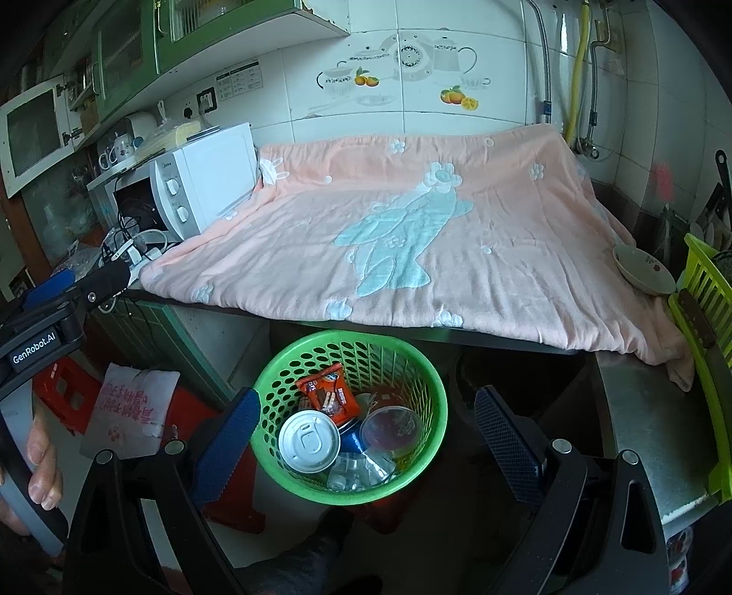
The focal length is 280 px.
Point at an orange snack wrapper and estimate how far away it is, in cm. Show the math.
Position in the image: (327, 389)
Edges: (311, 407), (351, 390)
Size in pixels = √((351 − 311)² + (407 − 390)²) = 43 px
Physical size ≈ 6.8 cm
Distance = focal length × physical size ÷ size in pixels = 280 × 6.8 ÷ 43 = 44.3 cm
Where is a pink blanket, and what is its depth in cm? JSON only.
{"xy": [411, 228], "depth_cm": 54.4}
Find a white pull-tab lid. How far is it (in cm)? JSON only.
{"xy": [309, 441], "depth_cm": 37.7}
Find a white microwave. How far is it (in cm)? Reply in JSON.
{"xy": [201, 179], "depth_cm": 52.4}
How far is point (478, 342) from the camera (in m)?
0.358
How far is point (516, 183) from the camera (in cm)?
57.8
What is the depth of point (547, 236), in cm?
50.2
